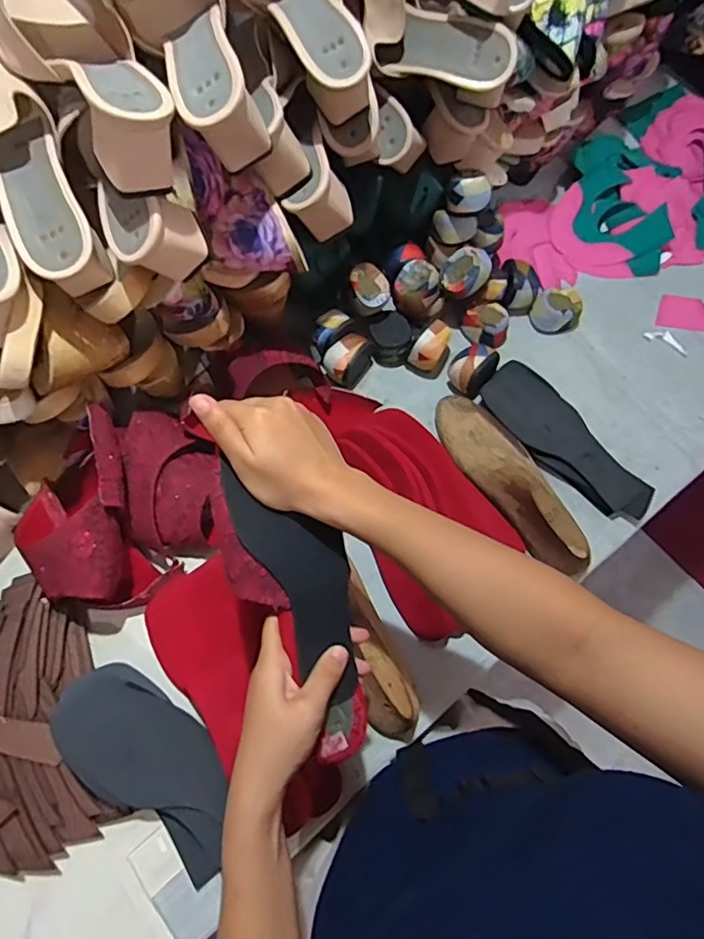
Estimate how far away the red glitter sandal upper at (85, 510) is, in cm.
55.3
